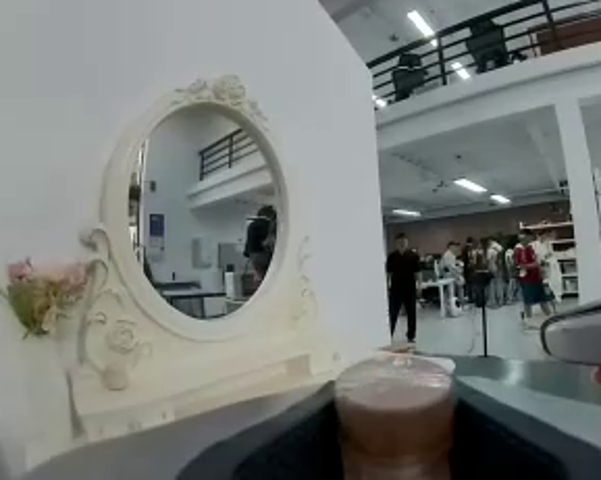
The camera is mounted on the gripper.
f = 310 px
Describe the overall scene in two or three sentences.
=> A vanity with an ornate cream-framed mirror stands against a plain wall, with pink flowers off to its left. To the right, a large bright indoor space opens up, where a group of people stand around in the background. An upper level with a railing runs above them.
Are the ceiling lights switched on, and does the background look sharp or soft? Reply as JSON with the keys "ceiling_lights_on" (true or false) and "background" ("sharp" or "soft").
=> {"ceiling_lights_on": true, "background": "soft"}
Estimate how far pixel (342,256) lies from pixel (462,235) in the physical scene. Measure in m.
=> About 4.02 m.
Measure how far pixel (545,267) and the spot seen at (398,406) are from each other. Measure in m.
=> About 3.89 m.
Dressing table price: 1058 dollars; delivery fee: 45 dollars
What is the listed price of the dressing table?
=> 1058 dollars
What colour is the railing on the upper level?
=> The railing on the upper level is black.
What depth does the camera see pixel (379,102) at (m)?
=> About 3.55 m.
